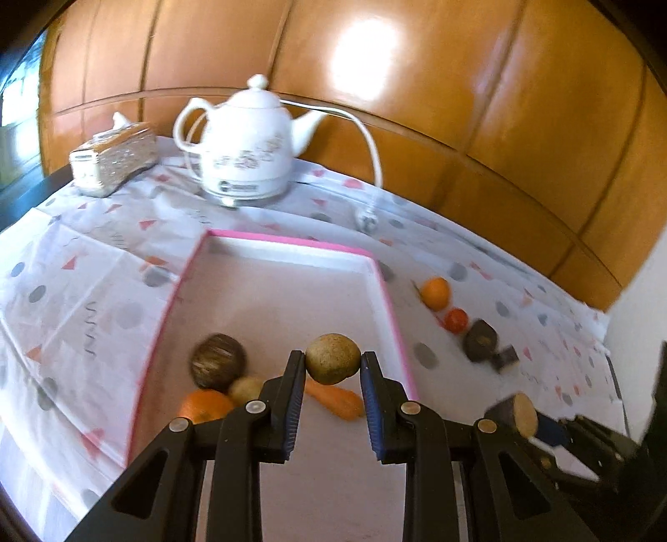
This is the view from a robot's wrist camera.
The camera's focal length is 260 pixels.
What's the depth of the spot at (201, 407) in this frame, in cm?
12.1cm

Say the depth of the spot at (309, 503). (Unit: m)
0.121m

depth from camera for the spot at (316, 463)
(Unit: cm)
14.3cm

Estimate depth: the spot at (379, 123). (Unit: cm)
38.5cm

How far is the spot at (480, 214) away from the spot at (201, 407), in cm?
54.7cm

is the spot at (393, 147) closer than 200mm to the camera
no

